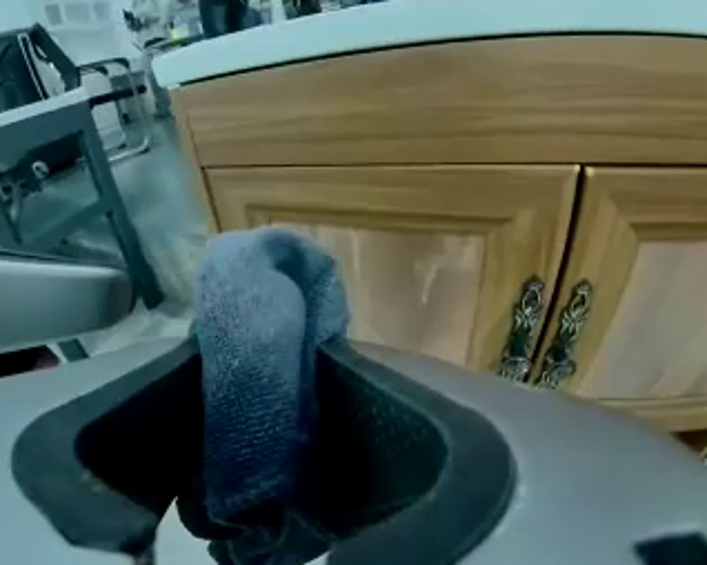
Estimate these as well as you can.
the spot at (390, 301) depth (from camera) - 0.294 m
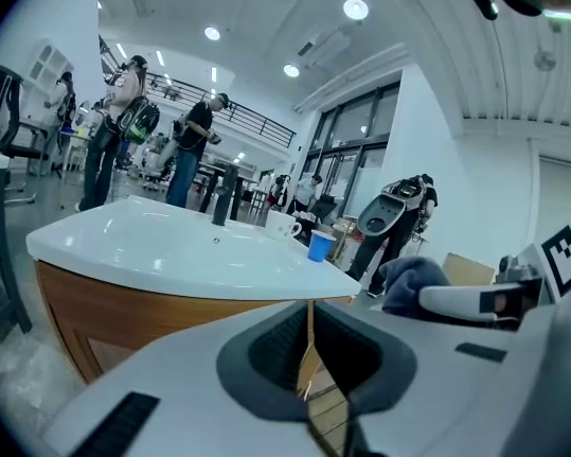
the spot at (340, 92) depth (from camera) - 3.758 m
